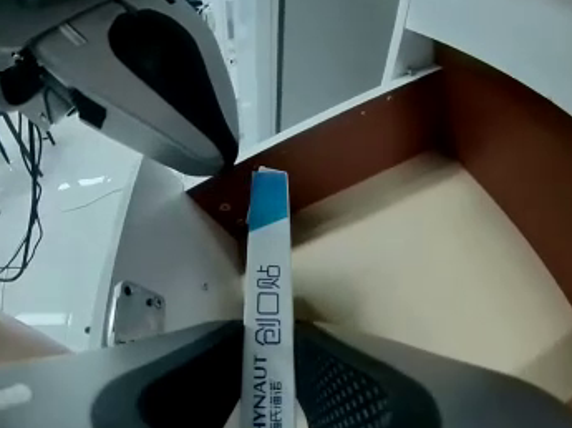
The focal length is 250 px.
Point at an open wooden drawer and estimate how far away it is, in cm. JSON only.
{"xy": [456, 236], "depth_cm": 20.1}
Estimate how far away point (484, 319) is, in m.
0.152
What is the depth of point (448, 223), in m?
0.211
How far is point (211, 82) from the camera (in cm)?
13.1
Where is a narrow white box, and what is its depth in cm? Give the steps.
Position in the image: (269, 325)
Endpoints: (244, 311), (292, 311)
Size in pixels = 292 − 244 = 48 px
Actual size ≈ 2.1 cm
Distance = focal length × actual size ÷ size in pixels = 250 × 2.1 ÷ 48 = 10.9 cm
